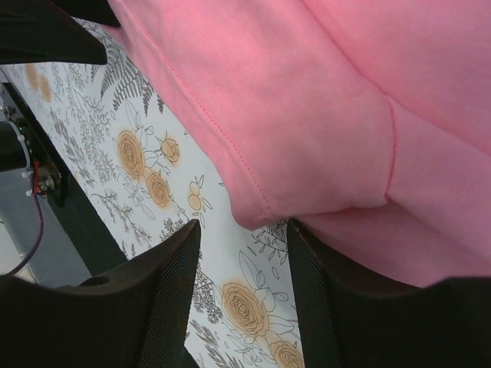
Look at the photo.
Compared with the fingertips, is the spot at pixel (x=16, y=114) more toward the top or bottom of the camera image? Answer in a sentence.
The spot at pixel (x=16, y=114) is closer to the top edge than the fingertips.
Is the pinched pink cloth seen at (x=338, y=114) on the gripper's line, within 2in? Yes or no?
no
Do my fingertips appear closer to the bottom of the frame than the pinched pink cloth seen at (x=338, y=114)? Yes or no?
Yes.
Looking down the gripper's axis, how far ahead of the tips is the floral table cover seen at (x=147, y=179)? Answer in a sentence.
The floral table cover seen at (x=147, y=179) lies ahead of the gripper tips, along the gripper axis, by 7.3cm.
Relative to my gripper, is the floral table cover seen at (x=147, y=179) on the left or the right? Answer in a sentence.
Compared with the jaws, the floral table cover seen at (x=147, y=179) is off to the left.
